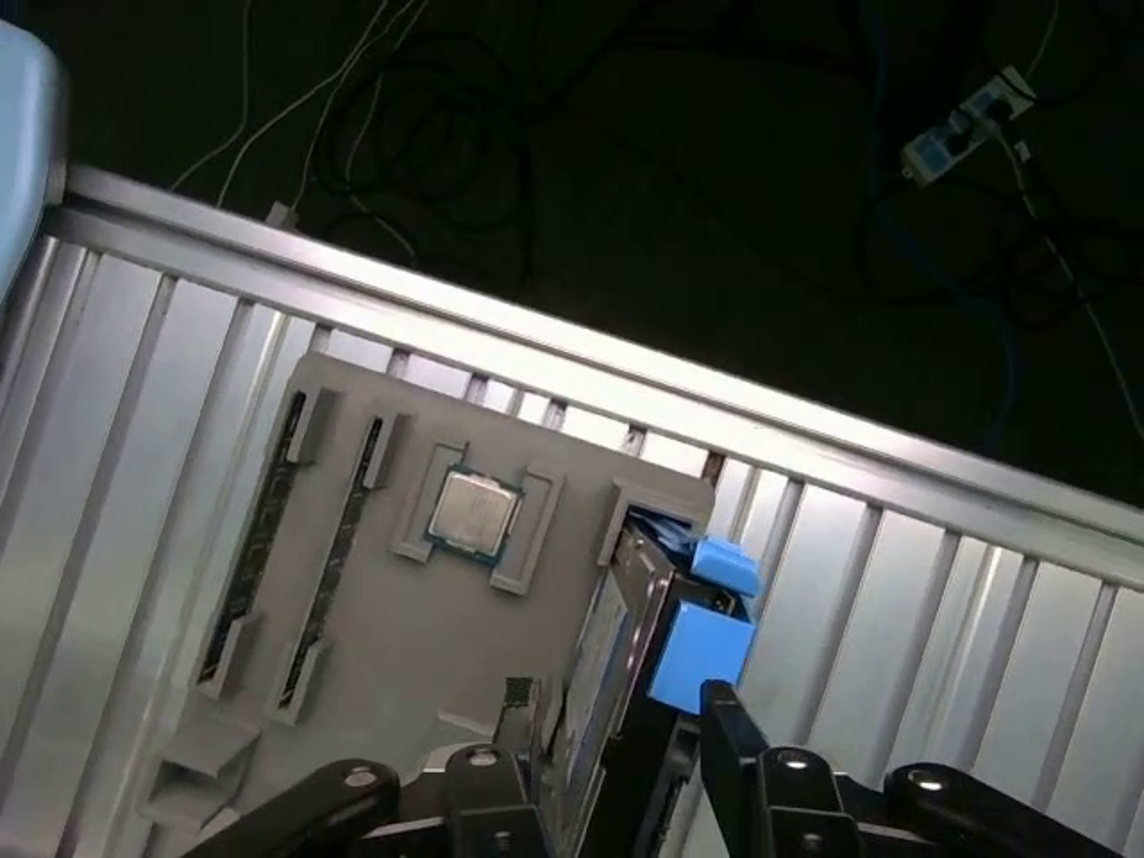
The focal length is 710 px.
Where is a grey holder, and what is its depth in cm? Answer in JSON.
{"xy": [360, 538], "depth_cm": 33.2}
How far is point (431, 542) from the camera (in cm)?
32.2
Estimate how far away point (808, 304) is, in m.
1.176
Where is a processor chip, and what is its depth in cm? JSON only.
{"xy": [474, 515], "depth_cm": 31.9}
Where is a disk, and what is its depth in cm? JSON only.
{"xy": [701, 649], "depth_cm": 17.9}
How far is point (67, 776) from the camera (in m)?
0.338
